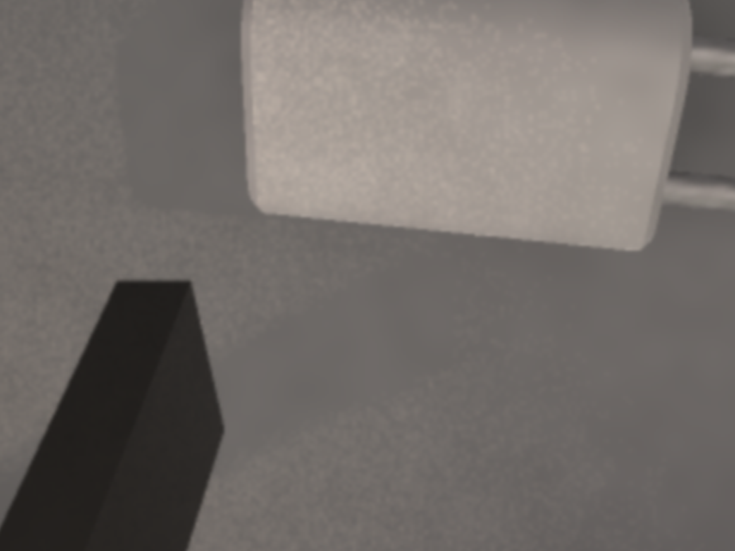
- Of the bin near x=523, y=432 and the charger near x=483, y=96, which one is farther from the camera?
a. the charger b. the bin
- b. the bin
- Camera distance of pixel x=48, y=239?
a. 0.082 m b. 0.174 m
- b. 0.174 m
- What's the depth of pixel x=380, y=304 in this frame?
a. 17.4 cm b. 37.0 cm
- a. 17.4 cm
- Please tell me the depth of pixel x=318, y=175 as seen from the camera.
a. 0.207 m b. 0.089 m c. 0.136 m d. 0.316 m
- c. 0.136 m
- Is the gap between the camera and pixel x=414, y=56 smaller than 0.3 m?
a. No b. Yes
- b. Yes
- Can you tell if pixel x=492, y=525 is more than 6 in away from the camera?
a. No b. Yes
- b. Yes
